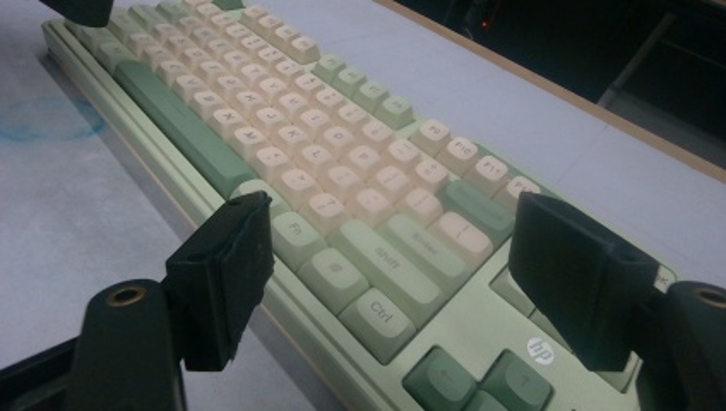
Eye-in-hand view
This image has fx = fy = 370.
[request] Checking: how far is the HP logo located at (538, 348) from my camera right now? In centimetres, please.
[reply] 13.6 cm.
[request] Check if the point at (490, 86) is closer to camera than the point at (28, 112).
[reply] No.
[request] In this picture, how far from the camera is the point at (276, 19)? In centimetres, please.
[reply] 26.5 cm.
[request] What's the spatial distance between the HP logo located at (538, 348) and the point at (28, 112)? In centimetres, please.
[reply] 27.6 cm.
